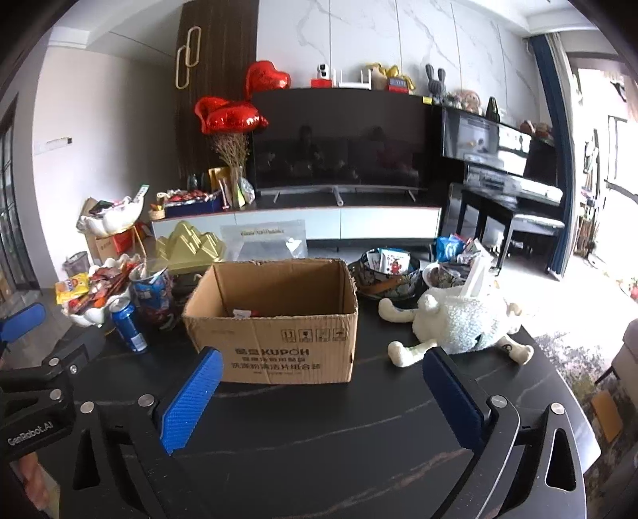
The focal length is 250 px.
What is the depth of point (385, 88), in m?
1.289
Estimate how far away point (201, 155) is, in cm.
151.4
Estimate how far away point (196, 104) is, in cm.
121.9
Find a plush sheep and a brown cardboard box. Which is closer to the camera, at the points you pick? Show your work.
Plush sheep: at (462, 319), depth ~ 37.1 cm
Brown cardboard box: at (278, 339), depth ~ 30.7 cm
Depths: 30.7 < 37.1
Closer to the camera: brown cardboard box
